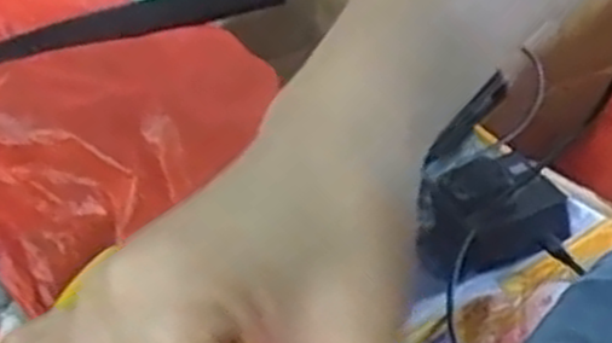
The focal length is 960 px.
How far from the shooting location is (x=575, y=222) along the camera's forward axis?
667 mm

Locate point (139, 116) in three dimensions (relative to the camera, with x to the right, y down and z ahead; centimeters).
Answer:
(-5.7, -1.9, 32.3)

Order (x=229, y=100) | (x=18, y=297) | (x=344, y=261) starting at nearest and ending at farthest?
(x=344, y=261) → (x=18, y=297) → (x=229, y=100)

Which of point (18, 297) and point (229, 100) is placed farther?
point (229, 100)

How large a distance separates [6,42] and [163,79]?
0.076 metres

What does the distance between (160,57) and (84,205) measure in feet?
0.240

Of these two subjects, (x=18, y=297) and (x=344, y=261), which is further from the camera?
(x=18, y=297)

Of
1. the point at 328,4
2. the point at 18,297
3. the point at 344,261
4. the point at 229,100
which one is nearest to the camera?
the point at 344,261

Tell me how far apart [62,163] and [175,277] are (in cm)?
13.9

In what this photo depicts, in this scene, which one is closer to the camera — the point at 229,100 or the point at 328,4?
the point at 229,100

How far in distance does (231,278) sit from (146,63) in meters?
0.179

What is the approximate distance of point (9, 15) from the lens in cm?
39.8

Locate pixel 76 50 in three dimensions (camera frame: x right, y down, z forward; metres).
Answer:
(-0.085, -0.045, 0.354)

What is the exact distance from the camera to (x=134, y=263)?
0.189m

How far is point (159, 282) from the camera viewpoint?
0.185 metres

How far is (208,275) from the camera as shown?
187 mm

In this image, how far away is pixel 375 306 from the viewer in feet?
0.658

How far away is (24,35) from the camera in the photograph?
0.380 metres

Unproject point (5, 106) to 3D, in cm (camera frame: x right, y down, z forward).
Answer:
(-10.2, -2.2, 32.1)

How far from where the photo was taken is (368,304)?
20.0 centimetres

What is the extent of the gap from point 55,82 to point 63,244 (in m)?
0.068

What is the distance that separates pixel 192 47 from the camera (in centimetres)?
35.7

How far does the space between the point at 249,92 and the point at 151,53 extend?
5.1 cm
